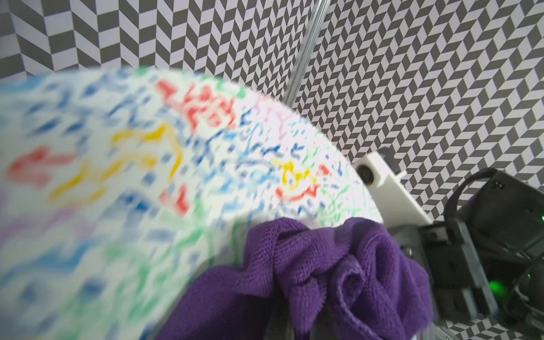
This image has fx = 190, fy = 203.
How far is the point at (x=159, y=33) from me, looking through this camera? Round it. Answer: Around 33 cm.
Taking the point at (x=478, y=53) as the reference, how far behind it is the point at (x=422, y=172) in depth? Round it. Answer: Around 12 cm.
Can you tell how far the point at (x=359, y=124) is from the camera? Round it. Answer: Around 64 cm.
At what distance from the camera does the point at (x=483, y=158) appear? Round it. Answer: Around 50 cm.
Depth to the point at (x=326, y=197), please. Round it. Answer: Around 12 cm.
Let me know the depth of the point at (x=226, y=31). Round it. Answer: Around 41 cm.
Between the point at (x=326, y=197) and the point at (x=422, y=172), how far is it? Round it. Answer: Around 60 cm.
